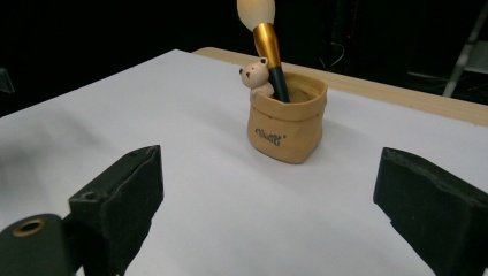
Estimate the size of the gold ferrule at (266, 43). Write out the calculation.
Physical size ≈ 4.7 cm
Edges: (261, 23), (272, 67)
Apparent size = sqrt((272 - 261)^2 + (67 - 23)^2) = 45 px
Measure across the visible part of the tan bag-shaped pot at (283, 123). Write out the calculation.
Physical size ≈ 9.8 cm
Edges: (280, 160), (292, 73)
Apparent size = sqrt((292 - 280)^2 + (160 - 73)^2) = 88 px
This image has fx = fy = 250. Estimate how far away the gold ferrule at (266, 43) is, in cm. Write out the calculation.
Depth = focal length * physical size / apparent size = 250 * 4.7 / 45 = 26.1 cm
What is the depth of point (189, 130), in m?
0.348
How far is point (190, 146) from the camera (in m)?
0.319
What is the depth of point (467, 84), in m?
1.521
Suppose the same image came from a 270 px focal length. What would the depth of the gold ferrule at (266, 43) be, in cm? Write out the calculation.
Depth = focal length * physical size / apparent size = 270 * 4.7 / 45 = 28.2 cm
